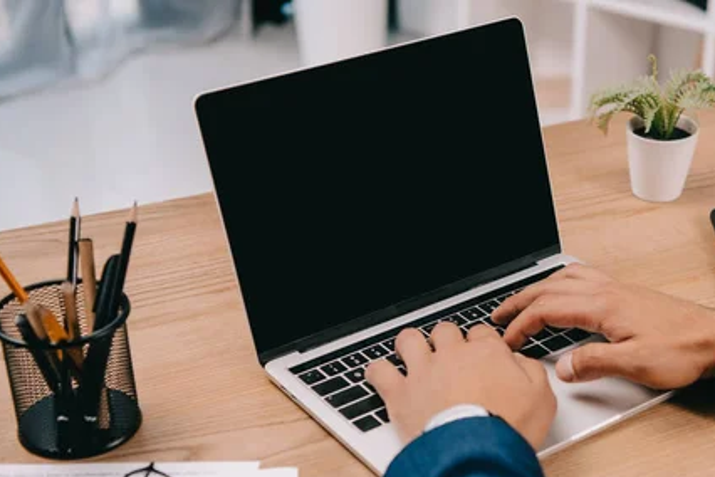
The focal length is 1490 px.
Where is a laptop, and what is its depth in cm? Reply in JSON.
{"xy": [393, 220], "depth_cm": 114.4}
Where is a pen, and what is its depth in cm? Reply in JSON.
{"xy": [98, 346], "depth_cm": 98.4}
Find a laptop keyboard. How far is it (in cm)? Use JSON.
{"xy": [354, 358], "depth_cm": 109.5}
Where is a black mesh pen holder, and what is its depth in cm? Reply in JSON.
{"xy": [69, 380], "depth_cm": 99.3}
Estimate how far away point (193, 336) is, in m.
1.153
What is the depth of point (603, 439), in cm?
104.4
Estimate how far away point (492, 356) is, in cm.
103.0
